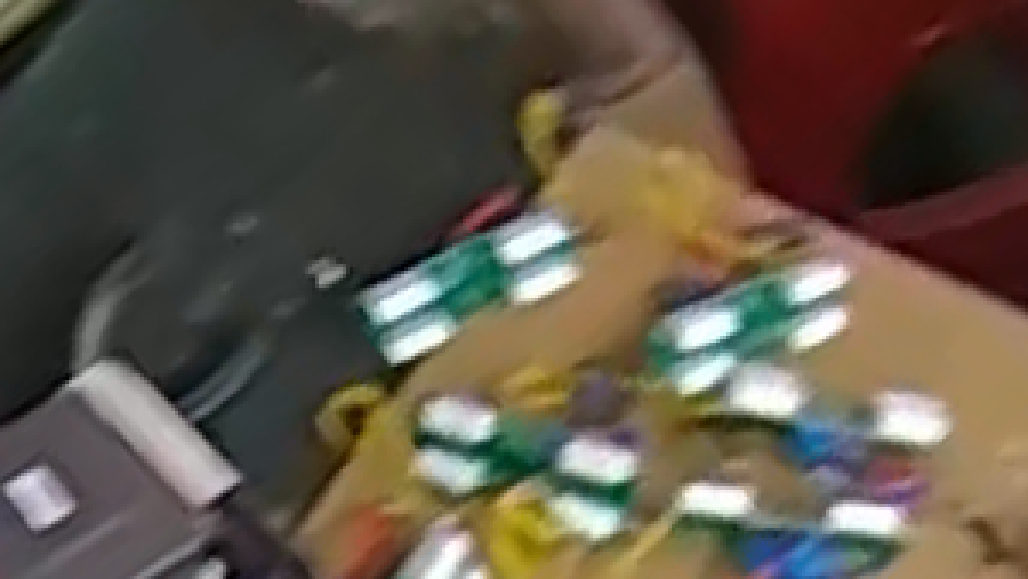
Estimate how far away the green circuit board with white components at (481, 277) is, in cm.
93.2
